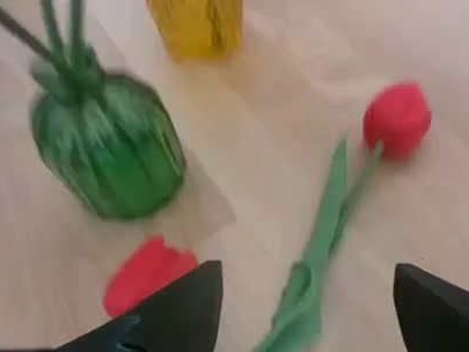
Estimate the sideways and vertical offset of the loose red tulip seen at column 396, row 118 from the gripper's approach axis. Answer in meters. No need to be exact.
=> 0.05 meters right; 0.03 meters up
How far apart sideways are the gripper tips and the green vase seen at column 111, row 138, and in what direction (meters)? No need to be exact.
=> 0.08 meters left
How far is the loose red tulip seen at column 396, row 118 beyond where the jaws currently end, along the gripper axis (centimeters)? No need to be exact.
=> Roughly 11 centimeters
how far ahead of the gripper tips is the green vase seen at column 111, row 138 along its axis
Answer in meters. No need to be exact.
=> Roughly 0.07 meters
